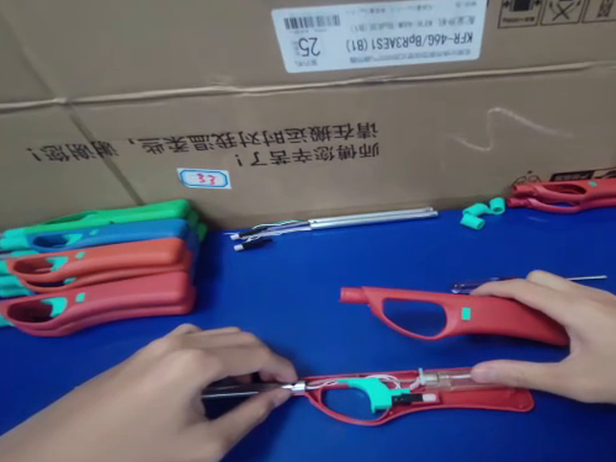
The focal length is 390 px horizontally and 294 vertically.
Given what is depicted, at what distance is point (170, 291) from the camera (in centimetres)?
31.5

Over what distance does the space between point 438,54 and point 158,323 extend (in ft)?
1.126

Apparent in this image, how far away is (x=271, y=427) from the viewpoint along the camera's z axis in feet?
0.720

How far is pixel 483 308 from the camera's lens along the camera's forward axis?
22.3 centimetres

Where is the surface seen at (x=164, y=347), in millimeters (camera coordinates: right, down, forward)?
(-69, 77, 207)

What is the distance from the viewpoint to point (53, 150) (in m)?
0.382

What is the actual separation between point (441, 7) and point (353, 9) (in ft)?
0.195

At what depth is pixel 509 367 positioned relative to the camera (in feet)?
0.658

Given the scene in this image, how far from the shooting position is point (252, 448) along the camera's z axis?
0.211m

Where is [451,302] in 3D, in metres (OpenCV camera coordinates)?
(0.089, 0.058, 0.229)

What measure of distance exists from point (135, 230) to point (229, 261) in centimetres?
8.4

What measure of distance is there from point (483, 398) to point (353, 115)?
294mm

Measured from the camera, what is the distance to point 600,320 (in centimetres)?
17.5

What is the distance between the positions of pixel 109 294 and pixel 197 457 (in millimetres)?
183

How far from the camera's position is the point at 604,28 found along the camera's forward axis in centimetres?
27.0

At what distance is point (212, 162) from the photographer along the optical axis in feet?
1.257

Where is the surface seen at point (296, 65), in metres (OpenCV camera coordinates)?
(-0.004, -0.157, 0.308)
